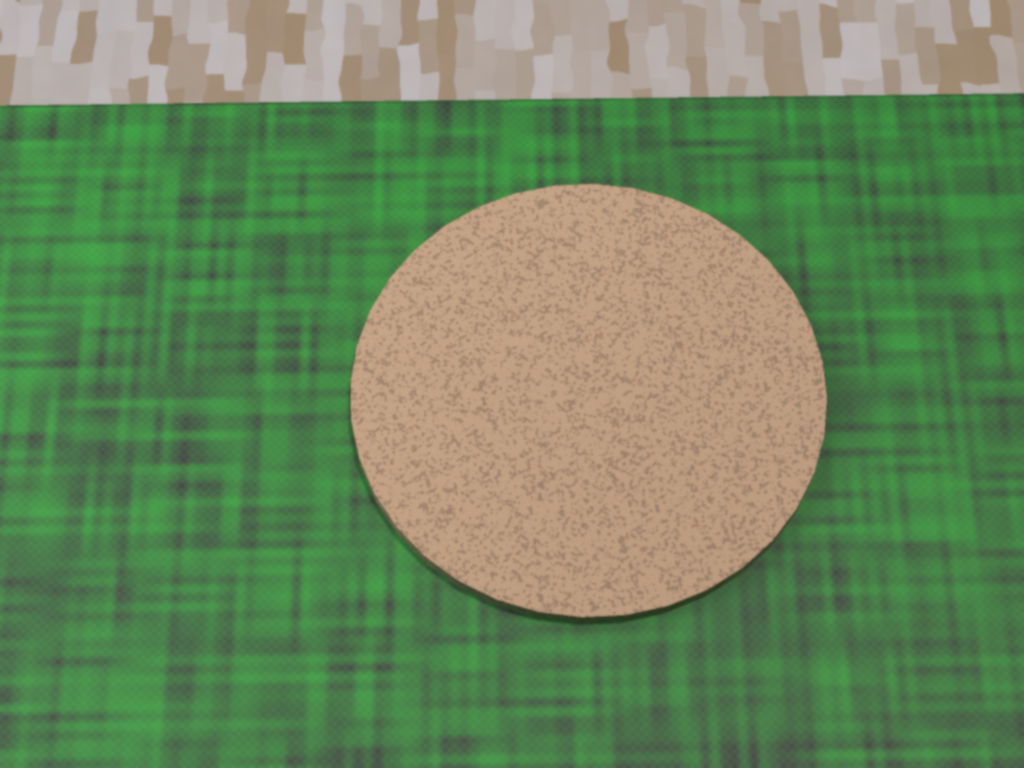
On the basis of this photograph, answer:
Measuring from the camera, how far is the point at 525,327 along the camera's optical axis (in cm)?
42.4

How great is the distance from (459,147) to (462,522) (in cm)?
8.7

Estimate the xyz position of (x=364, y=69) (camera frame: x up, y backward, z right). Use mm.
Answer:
(198, -1322, -93)

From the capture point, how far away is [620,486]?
1.342 ft

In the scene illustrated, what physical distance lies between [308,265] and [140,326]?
37 millimetres

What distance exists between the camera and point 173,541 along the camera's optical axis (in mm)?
409

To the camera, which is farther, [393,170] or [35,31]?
[35,31]

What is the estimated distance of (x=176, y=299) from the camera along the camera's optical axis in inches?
16.99

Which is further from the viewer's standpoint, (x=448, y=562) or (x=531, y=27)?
(x=531, y=27)

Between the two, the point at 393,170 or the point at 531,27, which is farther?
the point at 531,27

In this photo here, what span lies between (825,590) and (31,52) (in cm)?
102.5

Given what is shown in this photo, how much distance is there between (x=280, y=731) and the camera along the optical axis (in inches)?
15.47

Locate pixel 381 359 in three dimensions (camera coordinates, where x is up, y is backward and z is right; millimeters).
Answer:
(5, -421, -26)

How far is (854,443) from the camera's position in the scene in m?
0.417

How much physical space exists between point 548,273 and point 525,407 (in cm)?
3.0

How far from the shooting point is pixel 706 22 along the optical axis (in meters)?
1.335

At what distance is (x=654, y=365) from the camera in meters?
0.420
